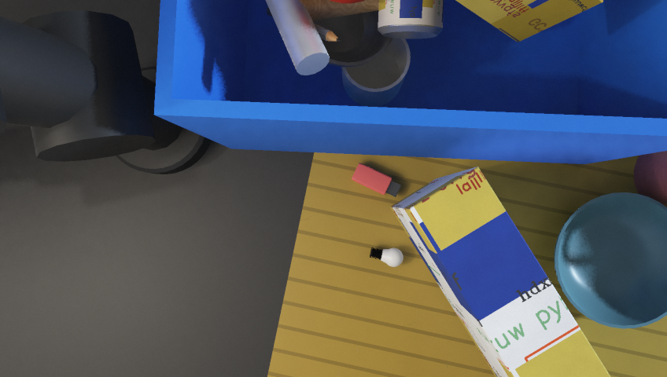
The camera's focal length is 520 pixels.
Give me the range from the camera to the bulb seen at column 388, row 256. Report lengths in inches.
21.2
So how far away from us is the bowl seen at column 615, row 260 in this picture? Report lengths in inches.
21.4
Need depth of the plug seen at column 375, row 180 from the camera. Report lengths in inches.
21.5
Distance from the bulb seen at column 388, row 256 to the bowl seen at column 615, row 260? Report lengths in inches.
9.4
